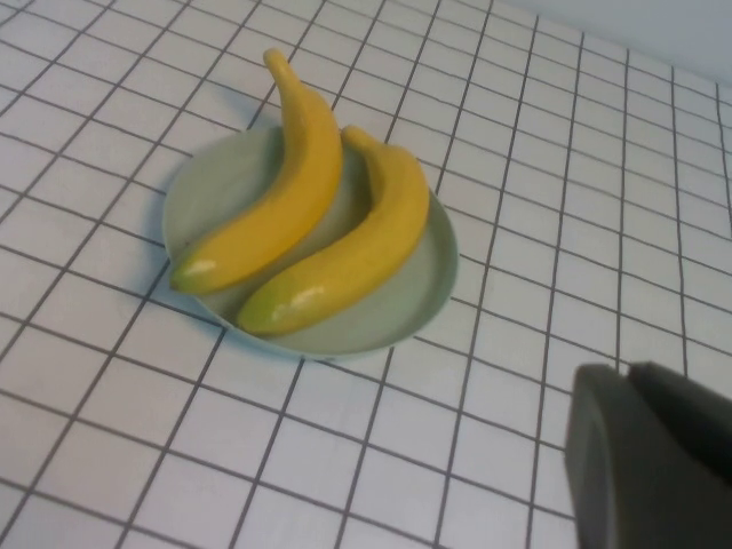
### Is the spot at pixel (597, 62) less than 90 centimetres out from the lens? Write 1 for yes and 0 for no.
1

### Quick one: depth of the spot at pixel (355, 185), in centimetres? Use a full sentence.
The spot at pixel (355, 185) lies at roughly 50 centimetres from the camera.

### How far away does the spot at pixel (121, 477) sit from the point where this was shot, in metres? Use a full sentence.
The camera sees the spot at pixel (121, 477) at a depth of 0.35 metres.

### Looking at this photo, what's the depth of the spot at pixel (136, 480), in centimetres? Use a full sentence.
The spot at pixel (136, 480) appears at a camera distance of 35 centimetres.

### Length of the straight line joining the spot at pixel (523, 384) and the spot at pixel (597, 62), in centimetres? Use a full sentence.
The Euclidean distance from the spot at pixel (523, 384) to the spot at pixel (597, 62) measures 42 centimetres.

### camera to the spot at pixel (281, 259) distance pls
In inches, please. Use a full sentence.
In this image, the depth of the spot at pixel (281, 259) is roughly 18 inches.

